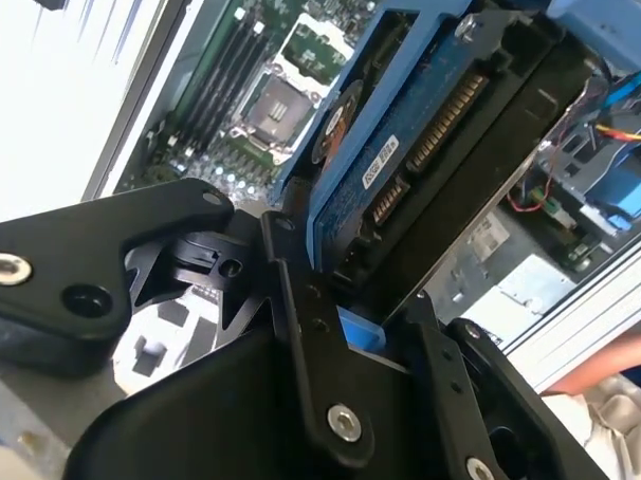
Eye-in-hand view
Relative to point (442, 4), how far back does point (549, 295) sit? From the viewpoint, point (549, 295) is farther than point (442, 4) by approximately 278 mm.
Find which of point (408, 12) and point (400, 222) lies farther from the camera. As for point (408, 12) and point (400, 222), the farther away is point (408, 12).
I need the actual distance from point (442, 4) to point (317, 68), not the on-screen one. The straight-line distance between point (442, 4) and point (317, 68) is 340 mm.
How far into the scene is point (317, 68), counting from the camera? Judging by eye, point (317, 68) is 432 mm from the camera.
Which has the lower depth value, point (62, 160) or point (76, 394)? Comparing point (62, 160) with point (76, 394), the nearer to the camera is point (76, 394).
If I drew a straight line from point (62, 160) to point (549, 295), how long would it be? The real-world distance between point (62, 160) and point (549, 295) is approximately 563 mm.
